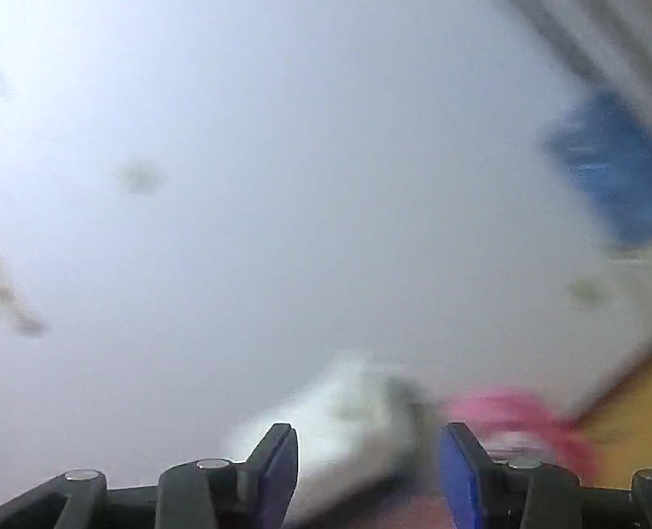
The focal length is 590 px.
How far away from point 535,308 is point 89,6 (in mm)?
1593

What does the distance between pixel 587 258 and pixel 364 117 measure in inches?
27.89

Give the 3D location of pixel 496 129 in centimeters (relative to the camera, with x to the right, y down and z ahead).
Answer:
(44.3, -36.0, 152.5)

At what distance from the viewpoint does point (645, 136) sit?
1.274 metres

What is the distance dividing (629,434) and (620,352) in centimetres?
26.6

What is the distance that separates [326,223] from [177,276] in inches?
17.47

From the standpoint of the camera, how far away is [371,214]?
158.8 cm

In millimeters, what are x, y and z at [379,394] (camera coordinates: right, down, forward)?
(61, 148, 675)

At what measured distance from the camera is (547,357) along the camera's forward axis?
5.125 feet

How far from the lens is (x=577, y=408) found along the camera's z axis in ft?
5.126

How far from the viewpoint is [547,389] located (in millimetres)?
1569

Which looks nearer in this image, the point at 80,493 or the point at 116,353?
the point at 80,493

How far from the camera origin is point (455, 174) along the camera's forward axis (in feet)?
5.086

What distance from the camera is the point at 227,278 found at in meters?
1.643

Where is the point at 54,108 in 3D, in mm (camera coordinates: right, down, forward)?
(-837, -483, 1685)

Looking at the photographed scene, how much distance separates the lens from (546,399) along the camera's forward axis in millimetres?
1572

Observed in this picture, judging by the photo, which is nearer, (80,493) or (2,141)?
(80,493)

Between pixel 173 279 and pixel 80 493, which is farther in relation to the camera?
pixel 173 279

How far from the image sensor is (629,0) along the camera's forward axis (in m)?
1.075

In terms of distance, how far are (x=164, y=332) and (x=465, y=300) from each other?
2.759 feet

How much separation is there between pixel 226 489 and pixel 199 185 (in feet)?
5.254
